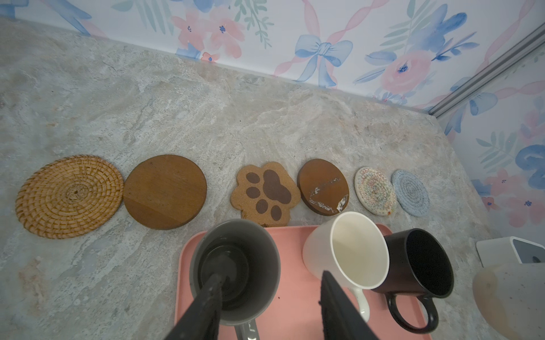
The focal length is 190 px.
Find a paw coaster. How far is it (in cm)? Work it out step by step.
Pixel: (265, 193)
Endpoints: (237, 181), (296, 204)
Apparent span = √((296 − 237)² + (204 − 181)²) = 63 px
True span ≈ 10.9 cm
Depth = focal length × true span / apparent span = 190 × 10.9 / 63 = 32.9 cm
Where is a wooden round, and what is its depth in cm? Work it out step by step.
Pixel: (165, 183)
Endpoints: (160, 229), (169, 154)
Apparent span = √((169 − 160)² + (229 − 154)²) = 76 px
True span ≈ 10.5 cm
Depth = focal length × true span / apparent span = 190 × 10.5 / 76 = 26.2 cm
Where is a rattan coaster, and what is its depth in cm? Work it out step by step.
Pixel: (69, 199)
Endpoints: (53, 162), (86, 232)
Apparent span = √((86 − 53)² + (232 − 162)²) = 77 px
True span ≈ 10.3 cm
Depth = focal length × true span / apparent span = 190 × 10.3 / 77 = 25.4 cm
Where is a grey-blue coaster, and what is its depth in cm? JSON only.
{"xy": [411, 193], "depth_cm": 42.4}
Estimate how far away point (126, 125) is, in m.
0.307
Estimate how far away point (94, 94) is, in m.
0.313
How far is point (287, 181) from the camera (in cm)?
34.5
